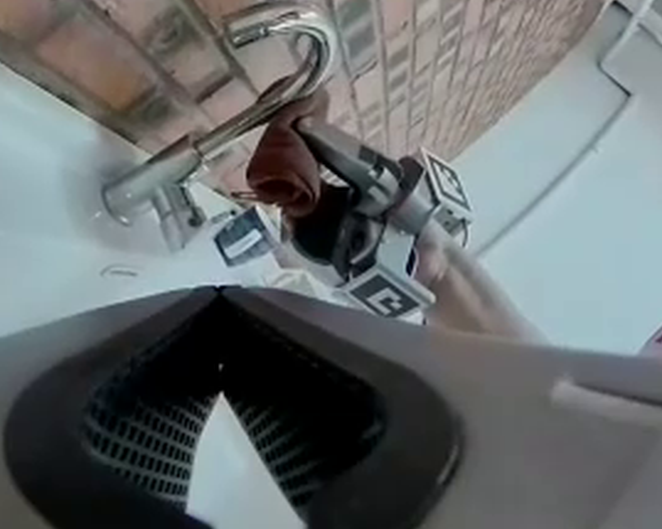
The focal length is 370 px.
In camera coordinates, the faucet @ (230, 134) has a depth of 315mm.
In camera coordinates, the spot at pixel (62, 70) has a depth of 208mm.
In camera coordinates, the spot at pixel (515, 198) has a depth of 1668mm.
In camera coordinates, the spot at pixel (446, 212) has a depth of 347mm.
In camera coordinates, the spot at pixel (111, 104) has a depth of 274mm.
